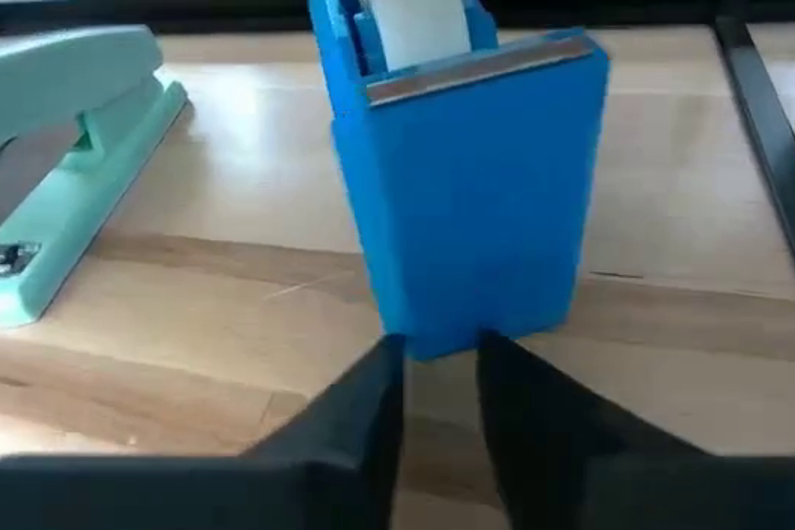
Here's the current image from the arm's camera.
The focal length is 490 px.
Q: In a straight line, how far is the blue tape dispenser at x=471, y=179 from the fingertips? I need it in mm. A rough figure will do.
A: 42 mm
Q: The mint stapler at x=44, y=165, left of the hand or right of it?
A: left
Q: How much farther forward along the approach axis is the mint stapler at x=44, y=165 than the fingertips? I need it in mm. A rough figure will do.
A: 54 mm
